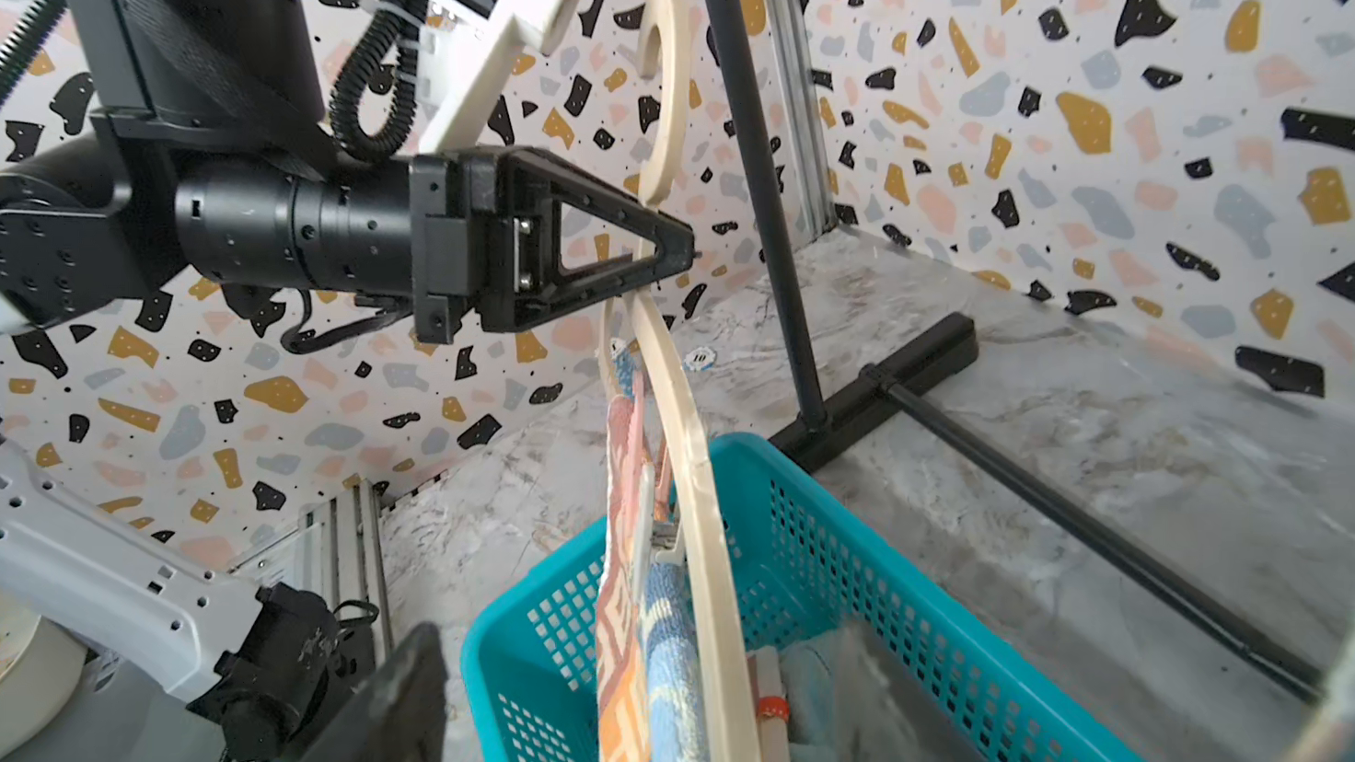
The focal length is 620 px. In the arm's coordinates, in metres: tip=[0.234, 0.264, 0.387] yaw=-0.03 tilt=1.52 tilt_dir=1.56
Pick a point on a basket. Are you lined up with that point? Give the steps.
Basket: pixel (870, 564)
Spot straight below the gripper: below the picture
Error right in the picture ~ 0.069 m
Error up in the picture ~ 0.206 m
Picture right, in the arm's axes = (cos(yaw), sin(yaw)) = (cos(-0.03), sin(-0.03)) = (1.000, -0.030)
Picture up, in the arm's axes = (-sin(yaw), cos(yaw)) = (0.030, 1.000)
Move = error right * picture right + error up * picture up = 0.069 * (1.000, -0.030) + 0.206 * (0.030, 1.000) = (0.075, 0.204) m
Goal = tip + move = (0.234, 0.264) + (0.075, 0.204) = (0.309, 0.468) m
Length of the move = sqrt(0.075**2 + 0.204**2) = 0.217 m
Lined up (within 0.02 m)? 0.217 >= 0.02, so no
